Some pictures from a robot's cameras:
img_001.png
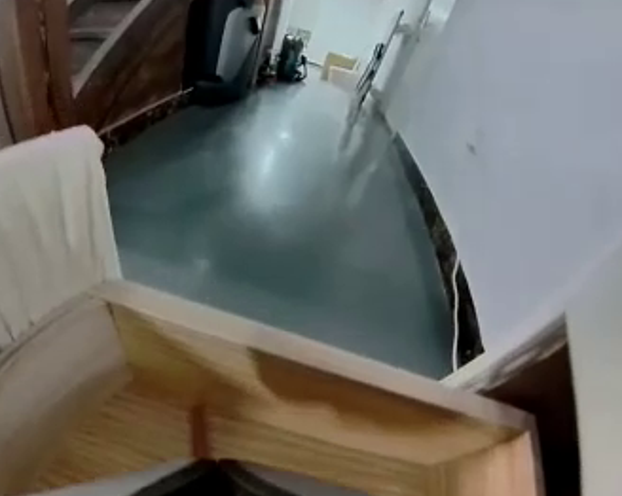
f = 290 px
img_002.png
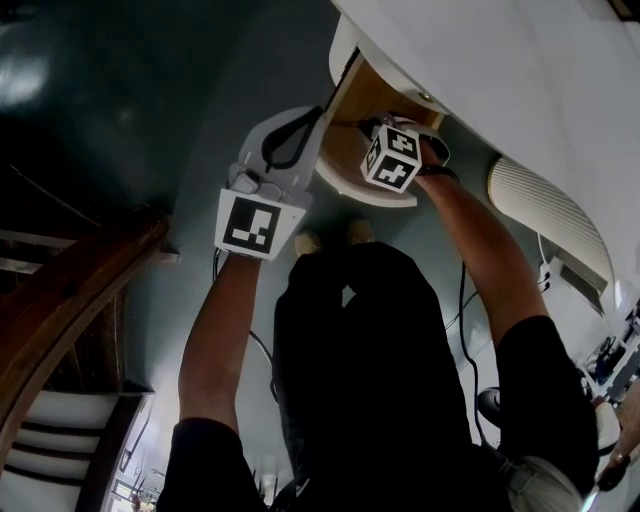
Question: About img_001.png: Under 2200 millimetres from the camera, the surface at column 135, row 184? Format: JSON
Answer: {"result": true}

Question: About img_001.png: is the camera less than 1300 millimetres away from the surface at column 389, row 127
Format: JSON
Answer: {"result": false}

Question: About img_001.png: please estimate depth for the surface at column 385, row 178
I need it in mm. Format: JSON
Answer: {"result_mm": 1834}

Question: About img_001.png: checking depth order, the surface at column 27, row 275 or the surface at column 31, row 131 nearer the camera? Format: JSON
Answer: {"result": "surface at column 27, row 275"}

